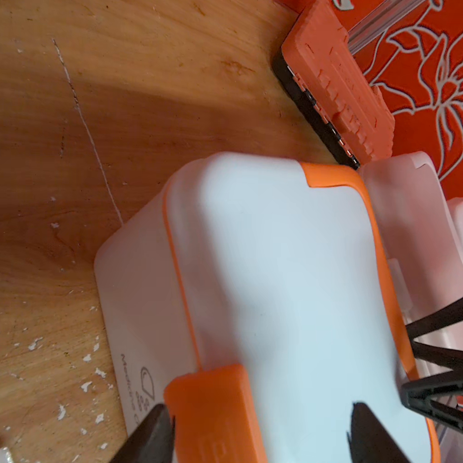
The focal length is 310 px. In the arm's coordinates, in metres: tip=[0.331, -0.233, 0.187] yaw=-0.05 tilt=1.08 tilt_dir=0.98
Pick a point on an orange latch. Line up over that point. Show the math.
Orange latch: pixel (219, 435)
Going straight down, the gripper lands at: (236, 414)
Offset right in the picture ≈ -0.002 m
Offset up in the picture ≈ -0.006 m
Picture right, in the arm's axes = (cos(yaw), sin(yaw)) = (cos(-0.05), sin(-0.05)) = (0.999, -0.050)
Picture up, in the arm's axes = (-sin(yaw), cos(yaw)) = (0.050, 0.999)
Move = offset right * picture right + offset up * picture up = -0.002 * (0.999, -0.050) + (-0.006) * (0.050, 0.999) = (-0.002, -0.006) m
New position = tip + move = (0.331, -0.233) + (-0.002, -0.006) = (0.329, -0.239) m
Distance to move = sqrt((-0.002)^2 + (-0.006)^2) = 0.006 m
Already lined up (within 0.02 m)? 0.006 < 0.02, so yes
